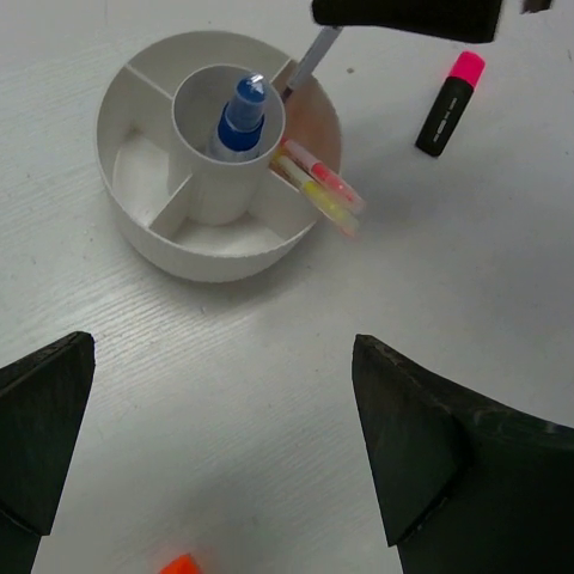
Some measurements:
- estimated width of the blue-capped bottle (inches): 0.8
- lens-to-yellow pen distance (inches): 11.2
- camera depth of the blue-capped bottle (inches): 9.6
